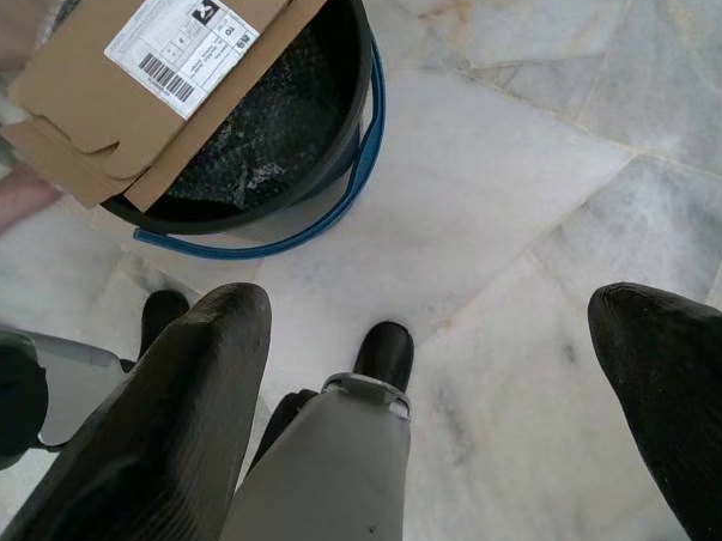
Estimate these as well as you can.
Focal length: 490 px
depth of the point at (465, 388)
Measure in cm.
roughly 62.2 cm
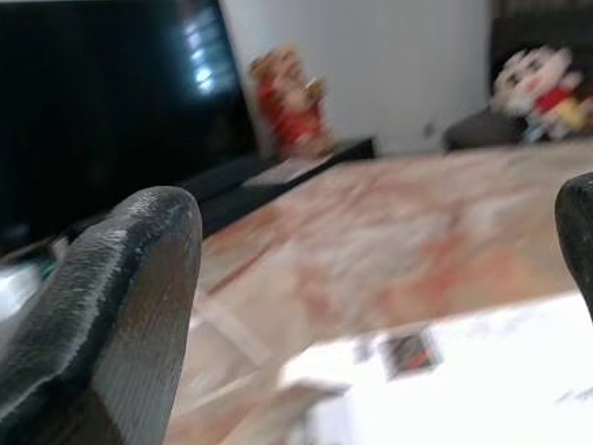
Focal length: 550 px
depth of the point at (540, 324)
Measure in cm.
roughly 32.1 cm
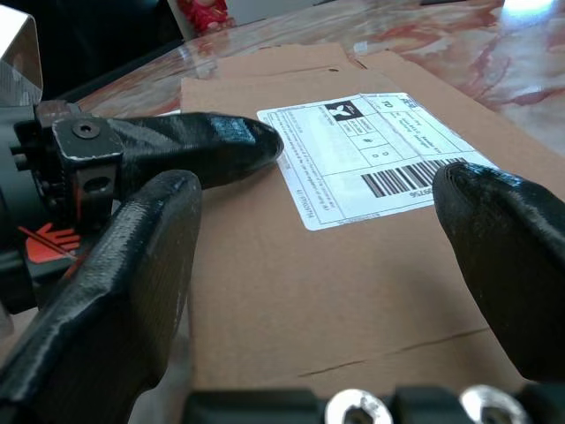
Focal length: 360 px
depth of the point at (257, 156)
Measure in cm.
roughly 15.7 cm
